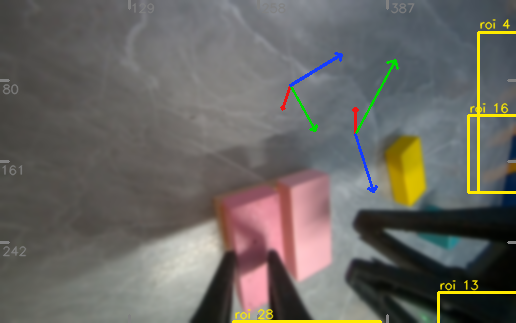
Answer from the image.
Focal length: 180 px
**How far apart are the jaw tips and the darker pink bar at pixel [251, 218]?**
21 mm

